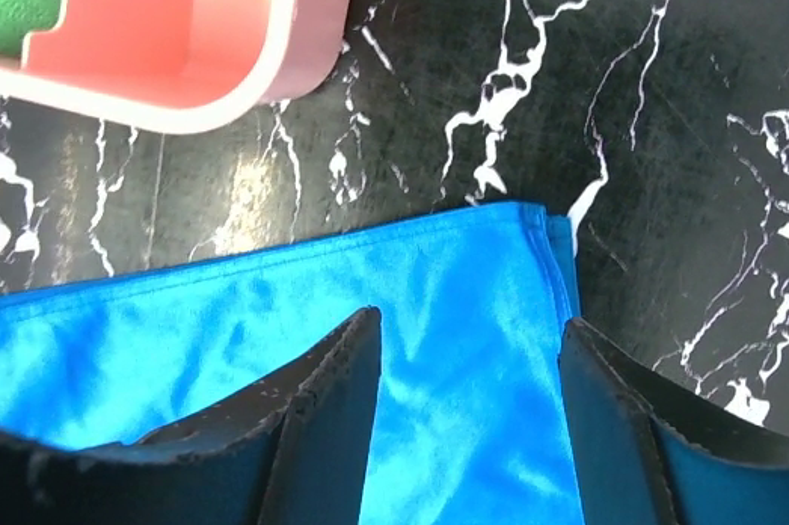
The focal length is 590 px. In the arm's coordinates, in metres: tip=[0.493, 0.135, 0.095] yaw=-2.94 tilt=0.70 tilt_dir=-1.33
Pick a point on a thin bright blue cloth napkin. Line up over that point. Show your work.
Thin bright blue cloth napkin: at (469, 507)
Where the gripper would land: (473, 265)
Error right in the picture ~ -0.003 m
Error up in the picture ~ -0.105 m
Picture right, in the arm's axes = (cos(yaw), sin(yaw)) = (cos(-2.94), sin(-2.94)) = (-0.980, -0.200)
Picture up, in the arm's axes = (-sin(yaw), cos(yaw)) = (0.200, -0.980)
Move = error right * picture right + error up * picture up = -0.003 * (-0.980, -0.200) + (-0.105) * (0.200, -0.980) = (-0.018, 0.103) m
Target = tip + move = (0.493, 0.135) + (-0.018, 0.103) = (0.475, 0.238) m
Length of the move = sqrt((-0.018)**2 + 0.103**2) = 0.105 m
Lined up to begin with (within 0.02 m)? 0.105 >= 0.02, so no
